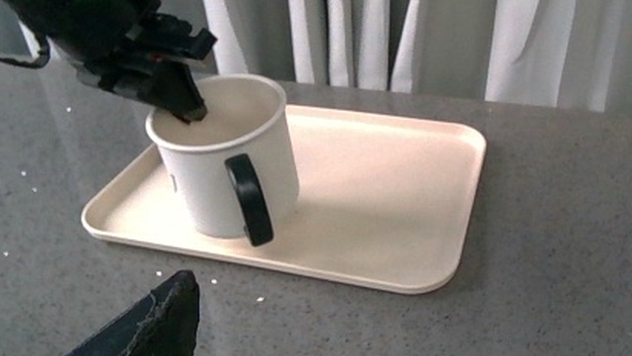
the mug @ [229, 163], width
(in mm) The mug @ [229, 163]: about 91 mm.
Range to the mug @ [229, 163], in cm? I'd estimate 40.3 cm.
